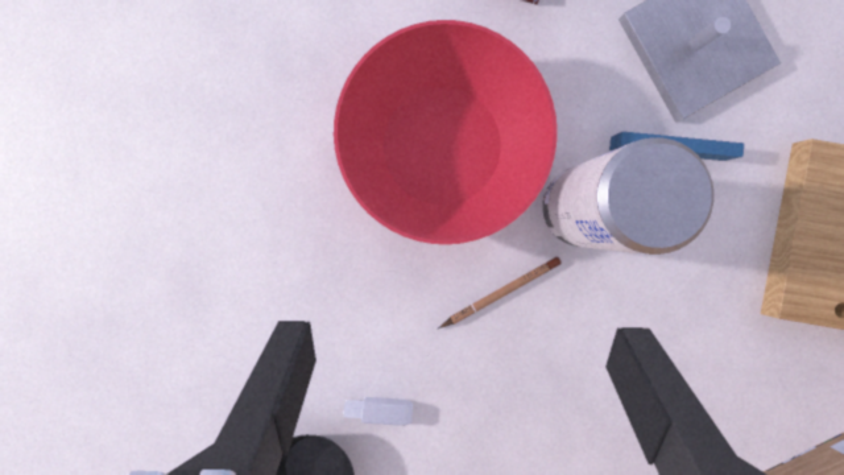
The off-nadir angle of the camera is 1°.
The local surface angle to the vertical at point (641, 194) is 90°.
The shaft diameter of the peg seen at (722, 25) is 1.2 cm.
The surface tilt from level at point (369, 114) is 56°.
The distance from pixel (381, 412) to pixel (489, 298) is 12.6 cm.
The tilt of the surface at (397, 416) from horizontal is 0°.
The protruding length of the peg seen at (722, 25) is 3.1 cm.
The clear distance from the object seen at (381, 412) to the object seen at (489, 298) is 6.4 cm.
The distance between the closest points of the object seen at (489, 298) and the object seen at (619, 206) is 1.3 cm.
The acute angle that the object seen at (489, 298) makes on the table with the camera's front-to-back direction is 63°.
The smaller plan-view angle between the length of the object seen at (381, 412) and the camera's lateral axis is 4°.
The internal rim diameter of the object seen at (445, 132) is 15.1 cm.
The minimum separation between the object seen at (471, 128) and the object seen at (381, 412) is 14.0 cm.
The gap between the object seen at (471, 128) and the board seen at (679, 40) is 10.9 cm.
